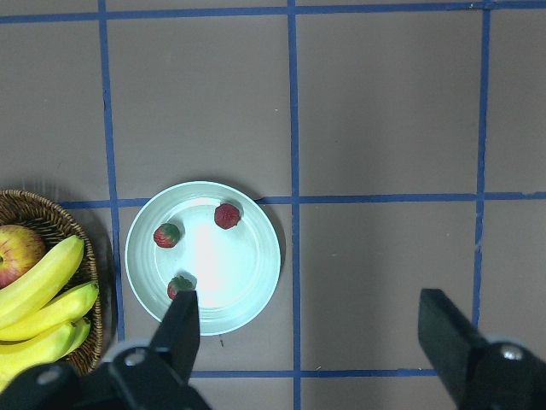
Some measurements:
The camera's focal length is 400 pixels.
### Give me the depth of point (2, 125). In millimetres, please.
Around 515 millimetres.

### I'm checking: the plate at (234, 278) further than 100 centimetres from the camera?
no

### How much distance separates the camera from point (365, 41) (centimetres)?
Maybe 50 centimetres.

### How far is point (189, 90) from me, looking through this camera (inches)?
Point (189, 90) sits about 20 inches away.

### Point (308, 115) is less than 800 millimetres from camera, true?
yes

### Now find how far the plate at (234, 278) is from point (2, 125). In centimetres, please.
That's roughly 36 centimetres.

